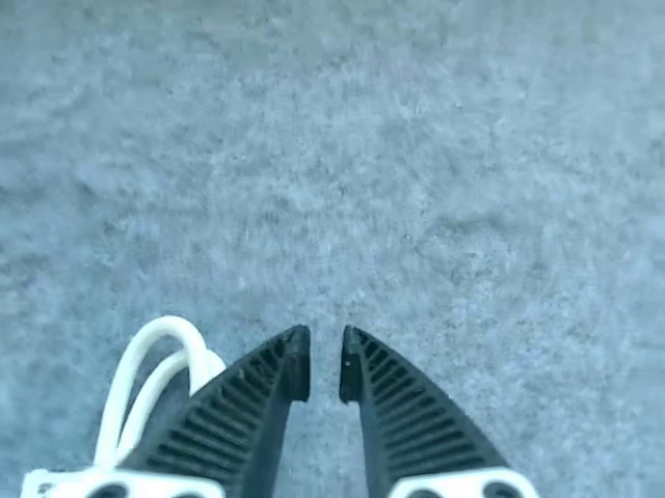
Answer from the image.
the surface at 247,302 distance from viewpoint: 0.160 meters.
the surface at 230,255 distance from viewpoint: 0.166 meters.
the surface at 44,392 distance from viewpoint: 0.149 meters.
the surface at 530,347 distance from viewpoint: 0.156 meters.
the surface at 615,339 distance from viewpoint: 0.157 meters.
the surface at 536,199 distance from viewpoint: 0.175 meters.
